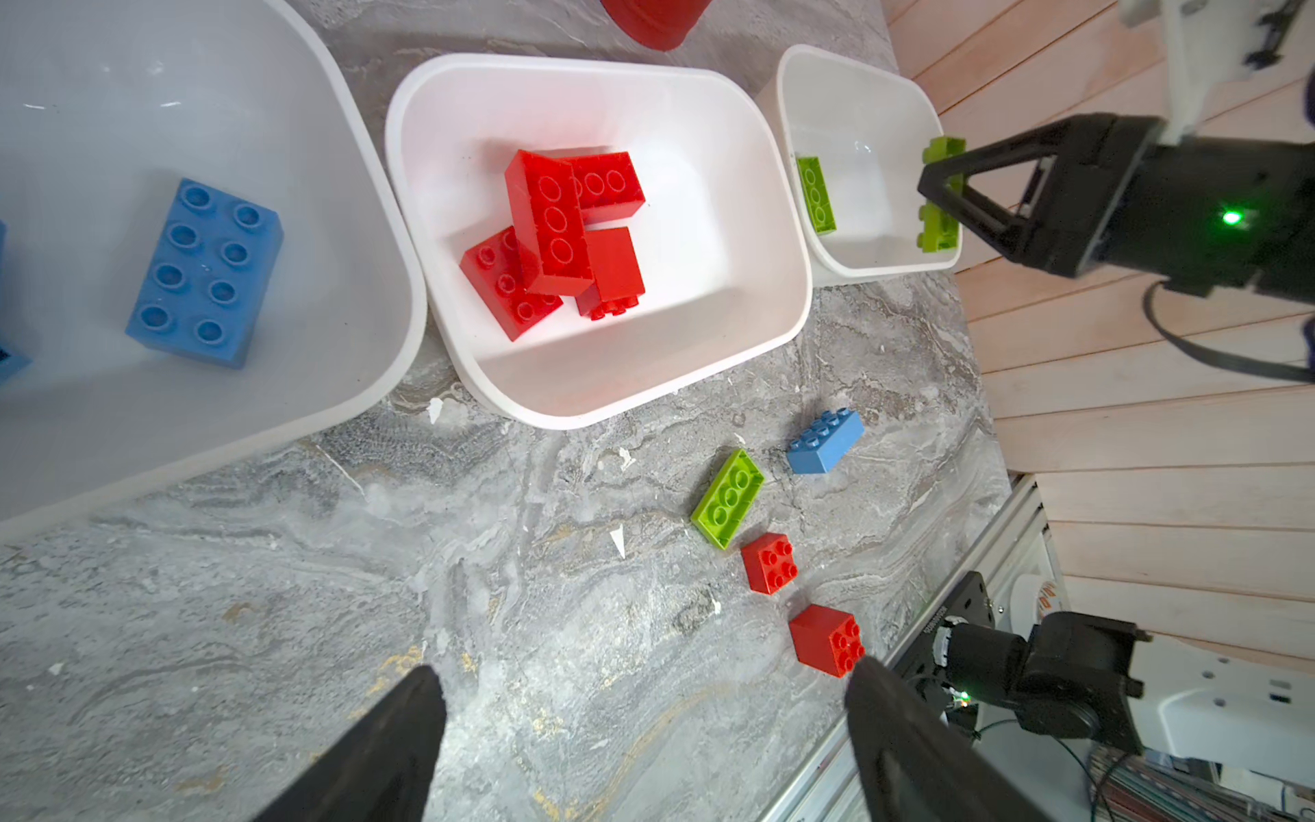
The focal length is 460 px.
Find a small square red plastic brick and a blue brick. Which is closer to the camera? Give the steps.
Small square red plastic brick: at (769, 555), depth ~ 32.6 cm
Blue brick: at (221, 238), depth ~ 18.6 cm
Depths: 18.6 < 32.6
Closer: blue brick
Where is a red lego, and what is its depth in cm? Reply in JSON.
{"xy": [490, 264], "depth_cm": 23.9}
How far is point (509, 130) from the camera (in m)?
0.245
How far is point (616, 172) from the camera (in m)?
0.281
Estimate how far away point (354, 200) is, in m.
0.199
